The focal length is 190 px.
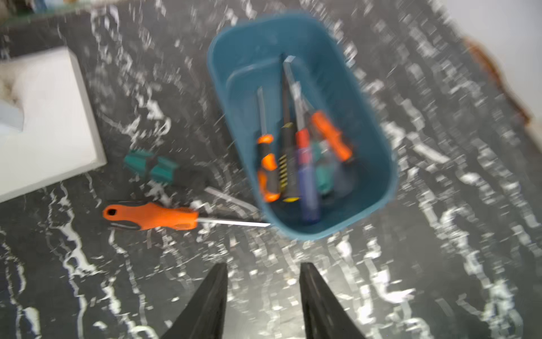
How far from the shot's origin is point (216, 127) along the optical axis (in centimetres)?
26.0

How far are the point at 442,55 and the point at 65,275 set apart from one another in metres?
0.641

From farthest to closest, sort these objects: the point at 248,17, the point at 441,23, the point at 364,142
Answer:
the point at 441,23, the point at 248,17, the point at 364,142

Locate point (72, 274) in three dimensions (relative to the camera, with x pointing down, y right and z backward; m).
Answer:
(0.109, -0.206, -0.202)

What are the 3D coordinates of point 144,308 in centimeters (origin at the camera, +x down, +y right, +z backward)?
(14.5, -13.1, -20.5)

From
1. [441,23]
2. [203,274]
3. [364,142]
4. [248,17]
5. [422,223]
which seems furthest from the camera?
[441,23]

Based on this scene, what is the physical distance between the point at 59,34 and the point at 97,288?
308 mm

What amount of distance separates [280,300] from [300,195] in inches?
4.67

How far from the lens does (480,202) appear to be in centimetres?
29.8

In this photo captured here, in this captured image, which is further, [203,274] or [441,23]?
[441,23]

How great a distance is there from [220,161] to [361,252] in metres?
0.220

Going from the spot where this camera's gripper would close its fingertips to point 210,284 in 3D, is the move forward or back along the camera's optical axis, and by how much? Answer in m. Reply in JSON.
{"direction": "back", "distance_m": 0.019}

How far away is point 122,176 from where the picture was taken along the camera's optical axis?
0.752 feet

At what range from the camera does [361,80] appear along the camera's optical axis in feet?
1.025

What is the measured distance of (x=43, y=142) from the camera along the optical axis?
0.209 meters

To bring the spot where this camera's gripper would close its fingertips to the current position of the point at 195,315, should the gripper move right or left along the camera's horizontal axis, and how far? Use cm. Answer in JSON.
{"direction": "left", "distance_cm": 2.2}

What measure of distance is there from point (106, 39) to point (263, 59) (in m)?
0.220

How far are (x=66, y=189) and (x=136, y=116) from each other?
0.109m

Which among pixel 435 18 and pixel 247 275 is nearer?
pixel 247 275

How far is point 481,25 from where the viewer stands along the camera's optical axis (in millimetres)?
406

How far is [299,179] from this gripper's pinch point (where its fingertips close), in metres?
0.162

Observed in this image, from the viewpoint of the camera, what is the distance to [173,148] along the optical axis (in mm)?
246

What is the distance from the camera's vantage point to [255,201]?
0.809 feet

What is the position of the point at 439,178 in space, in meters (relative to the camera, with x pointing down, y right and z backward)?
(0.019, 0.272, -0.296)

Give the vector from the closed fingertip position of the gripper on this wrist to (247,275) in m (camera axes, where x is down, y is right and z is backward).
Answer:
(0.072, -0.021, -0.132)

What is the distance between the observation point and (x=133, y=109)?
248 millimetres

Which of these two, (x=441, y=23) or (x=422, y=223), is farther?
(x=441, y=23)
